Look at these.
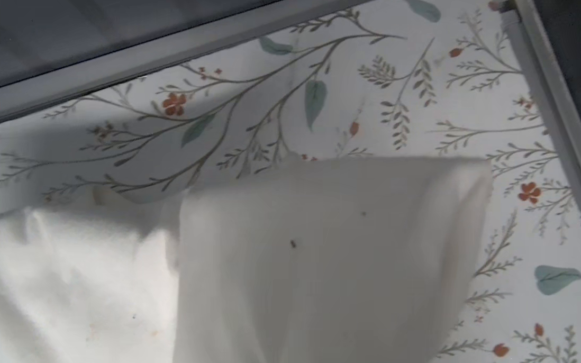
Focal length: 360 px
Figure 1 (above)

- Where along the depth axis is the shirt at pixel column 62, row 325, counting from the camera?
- 7.4in
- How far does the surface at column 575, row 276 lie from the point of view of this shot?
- 8.3in
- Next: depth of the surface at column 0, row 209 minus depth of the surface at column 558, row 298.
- 1.5in
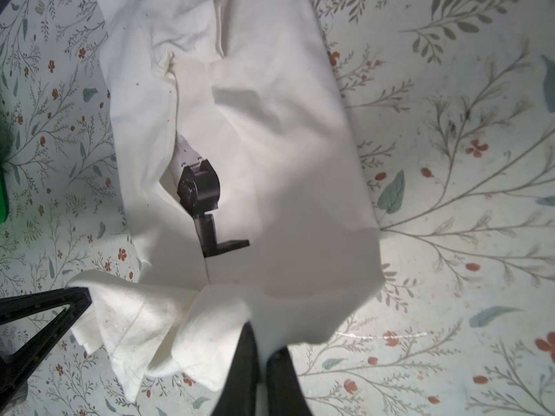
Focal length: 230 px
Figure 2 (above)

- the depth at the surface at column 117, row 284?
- 7.3in
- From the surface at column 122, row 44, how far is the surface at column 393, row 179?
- 12.1in
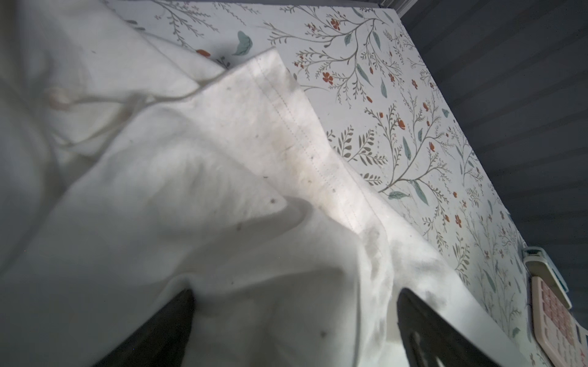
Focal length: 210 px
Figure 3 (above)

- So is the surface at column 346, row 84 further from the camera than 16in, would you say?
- no
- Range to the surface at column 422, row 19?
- 16.7in
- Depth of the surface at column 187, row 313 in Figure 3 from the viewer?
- 3.4in
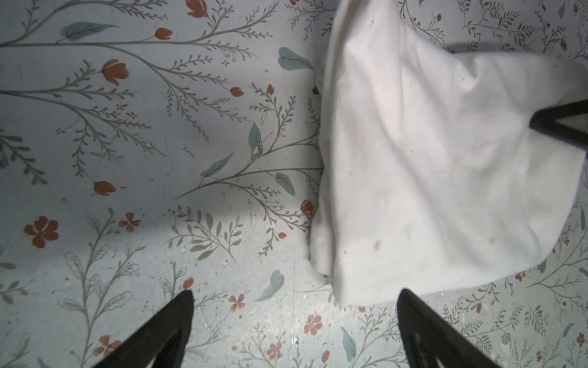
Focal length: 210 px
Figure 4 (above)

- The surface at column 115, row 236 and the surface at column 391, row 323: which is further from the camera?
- the surface at column 391, row 323
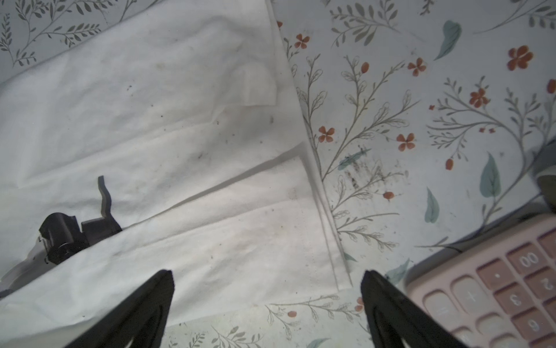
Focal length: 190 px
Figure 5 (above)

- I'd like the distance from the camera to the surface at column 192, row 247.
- 7.2in
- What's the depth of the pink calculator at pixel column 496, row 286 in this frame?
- 5.4in
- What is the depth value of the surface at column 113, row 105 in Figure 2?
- 10.4in
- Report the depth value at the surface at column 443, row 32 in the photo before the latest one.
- 9.2in
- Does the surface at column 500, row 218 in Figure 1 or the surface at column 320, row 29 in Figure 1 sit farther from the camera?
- the surface at column 320, row 29 in Figure 1
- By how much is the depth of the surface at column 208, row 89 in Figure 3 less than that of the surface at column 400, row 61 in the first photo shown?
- 5.0in
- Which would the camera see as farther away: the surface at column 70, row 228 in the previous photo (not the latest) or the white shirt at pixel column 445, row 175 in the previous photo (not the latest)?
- the white shirt at pixel column 445, row 175 in the previous photo (not the latest)
